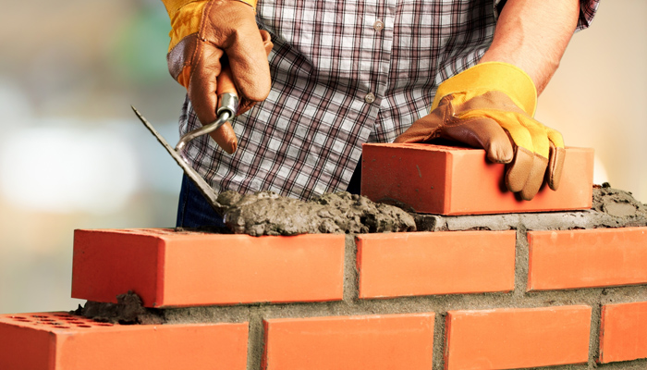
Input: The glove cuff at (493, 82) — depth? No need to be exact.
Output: 1100 mm
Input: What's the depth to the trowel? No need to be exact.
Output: 1022 mm
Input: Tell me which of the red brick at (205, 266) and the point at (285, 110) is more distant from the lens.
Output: the point at (285, 110)
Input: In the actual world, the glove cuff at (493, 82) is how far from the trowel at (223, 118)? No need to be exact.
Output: 301 mm
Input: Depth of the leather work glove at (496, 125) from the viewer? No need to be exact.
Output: 987 mm
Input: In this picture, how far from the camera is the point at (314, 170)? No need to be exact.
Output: 1302 mm
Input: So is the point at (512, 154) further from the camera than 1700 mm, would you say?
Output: no
